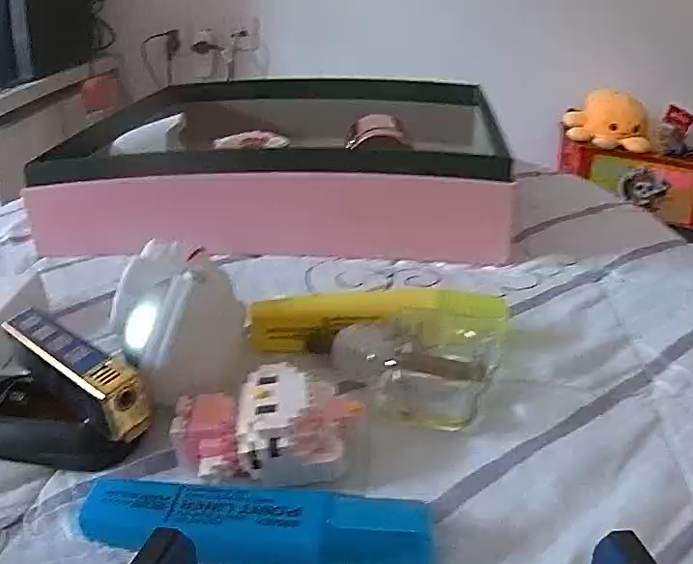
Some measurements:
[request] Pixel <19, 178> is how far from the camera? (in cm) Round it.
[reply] Estimated at 106 centimeters.
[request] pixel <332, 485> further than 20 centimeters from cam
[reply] No.
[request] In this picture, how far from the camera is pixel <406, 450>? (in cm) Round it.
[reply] I'd estimate 19 centimeters.
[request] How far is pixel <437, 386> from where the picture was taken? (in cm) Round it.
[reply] Roughly 20 centimeters.
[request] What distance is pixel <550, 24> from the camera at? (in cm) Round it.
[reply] 123 centimeters from the camera.
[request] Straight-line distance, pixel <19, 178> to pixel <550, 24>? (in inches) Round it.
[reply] Approximately 46 inches.
